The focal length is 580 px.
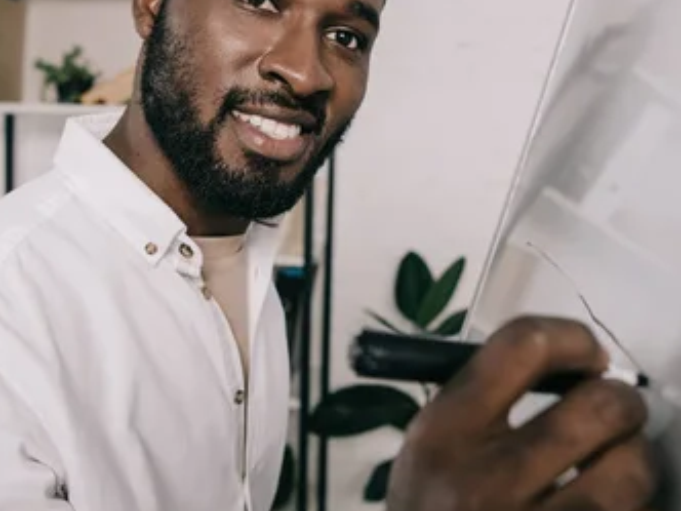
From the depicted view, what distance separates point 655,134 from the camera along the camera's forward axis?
0.40m

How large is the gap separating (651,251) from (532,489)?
202 millimetres

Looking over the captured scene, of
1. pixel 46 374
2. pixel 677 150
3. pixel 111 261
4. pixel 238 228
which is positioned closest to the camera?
pixel 677 150

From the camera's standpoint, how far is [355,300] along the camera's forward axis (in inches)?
79.0

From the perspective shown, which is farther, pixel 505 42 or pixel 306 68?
pixel 505 42

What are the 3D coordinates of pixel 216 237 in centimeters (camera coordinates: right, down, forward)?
(-20, -3, 91)

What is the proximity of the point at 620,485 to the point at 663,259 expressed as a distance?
0.53ft

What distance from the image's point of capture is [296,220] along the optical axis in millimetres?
1761

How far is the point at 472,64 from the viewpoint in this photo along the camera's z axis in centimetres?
185

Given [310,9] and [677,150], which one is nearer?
[677,150]

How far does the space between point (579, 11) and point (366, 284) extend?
4.58ft

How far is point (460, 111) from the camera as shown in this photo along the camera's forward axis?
6.17 ft

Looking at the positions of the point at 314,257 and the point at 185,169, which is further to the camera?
the point at 314,257

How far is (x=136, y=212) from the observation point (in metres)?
0.76

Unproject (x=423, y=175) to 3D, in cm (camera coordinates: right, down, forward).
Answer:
(28, -27, 193)

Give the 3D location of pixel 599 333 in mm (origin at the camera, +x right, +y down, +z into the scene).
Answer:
(181, 53, 415)

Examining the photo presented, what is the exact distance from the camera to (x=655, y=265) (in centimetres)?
38

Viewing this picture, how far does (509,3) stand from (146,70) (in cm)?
139

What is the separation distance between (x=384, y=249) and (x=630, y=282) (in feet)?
5.16

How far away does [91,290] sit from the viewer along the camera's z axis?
697mm

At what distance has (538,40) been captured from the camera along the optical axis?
5.99 feet

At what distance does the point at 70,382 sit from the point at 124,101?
1.16 meters

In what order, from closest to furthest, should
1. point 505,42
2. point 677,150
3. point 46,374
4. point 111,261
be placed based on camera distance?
point 677,150, point 46,374, point 111,261, point 505,42
